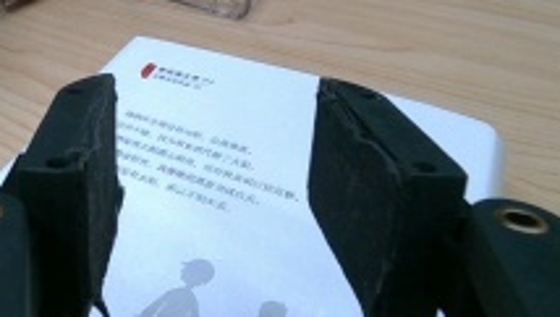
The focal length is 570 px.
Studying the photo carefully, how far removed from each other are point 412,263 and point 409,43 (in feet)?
0.814

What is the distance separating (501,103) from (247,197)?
0.158 meters

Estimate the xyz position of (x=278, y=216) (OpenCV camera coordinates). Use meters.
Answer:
(-0.001, 0.017, 0.174)

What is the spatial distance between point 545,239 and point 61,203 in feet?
0.194

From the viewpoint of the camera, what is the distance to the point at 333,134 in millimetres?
100

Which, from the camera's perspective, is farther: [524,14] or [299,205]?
[524,14]

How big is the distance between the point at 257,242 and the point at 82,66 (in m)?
0.165

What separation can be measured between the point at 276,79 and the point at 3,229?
0.163m

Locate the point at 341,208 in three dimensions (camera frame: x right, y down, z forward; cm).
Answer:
(1.0, 0.8, 9.8)

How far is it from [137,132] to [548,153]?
0.173 metres

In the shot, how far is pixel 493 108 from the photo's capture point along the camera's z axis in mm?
281

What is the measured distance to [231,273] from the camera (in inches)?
6.22

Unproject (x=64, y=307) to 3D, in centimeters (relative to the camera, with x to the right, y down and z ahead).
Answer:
(-3.1, 2.1, 7.8)

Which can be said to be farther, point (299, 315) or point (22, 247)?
point (299, 315)

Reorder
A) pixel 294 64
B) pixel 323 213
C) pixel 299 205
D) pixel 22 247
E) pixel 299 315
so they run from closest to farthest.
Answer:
pixel 22 247 → pixel 323 213 → pixel 299 315 → pixel 299 205 → pixel 294 64

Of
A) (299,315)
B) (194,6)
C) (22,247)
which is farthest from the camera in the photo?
(194,6)

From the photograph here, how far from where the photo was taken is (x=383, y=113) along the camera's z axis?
0.097 metres

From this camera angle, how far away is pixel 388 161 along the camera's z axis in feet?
0.273

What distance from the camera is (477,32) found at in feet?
1.075

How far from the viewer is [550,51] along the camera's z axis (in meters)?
0.319

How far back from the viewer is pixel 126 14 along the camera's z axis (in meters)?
0.319

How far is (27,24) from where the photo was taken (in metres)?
0.304
